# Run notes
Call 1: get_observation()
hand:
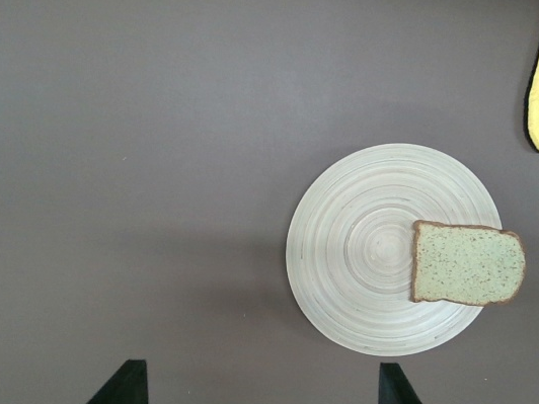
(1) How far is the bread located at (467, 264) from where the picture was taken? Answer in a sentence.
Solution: The bread located at (467, 264) sits 0.511 meters from the camera.
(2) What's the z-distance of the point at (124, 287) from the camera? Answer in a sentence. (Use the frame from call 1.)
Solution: The estimated depth of the point at (124, 287) from the camera is 0.569 meters.
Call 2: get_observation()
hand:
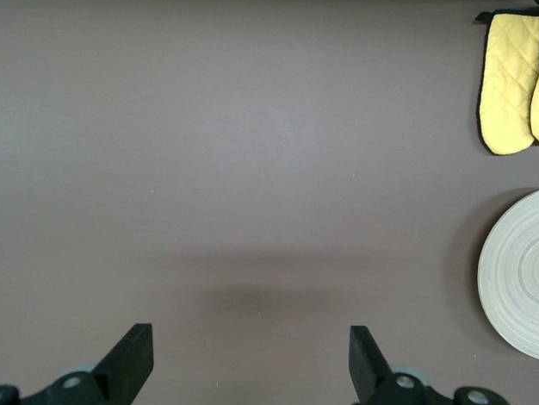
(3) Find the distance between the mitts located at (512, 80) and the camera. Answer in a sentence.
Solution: The range from the camera to the mitts located at (512, 80) is 0.531 meters.
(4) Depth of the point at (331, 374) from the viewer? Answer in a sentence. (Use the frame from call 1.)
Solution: The estimated depth of the point at (331, 374) from the camera is 0.580 meters.
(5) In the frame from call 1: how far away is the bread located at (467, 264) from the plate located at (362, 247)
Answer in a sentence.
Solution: The vector from the plate located at (362, 247) to the bread located at (467, 264) has a length of 0.142 meters.
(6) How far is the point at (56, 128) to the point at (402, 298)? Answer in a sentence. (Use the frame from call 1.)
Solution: The direct distance between the point at (56, 128) and the point at (402, 298) works out to 0.536 meters.
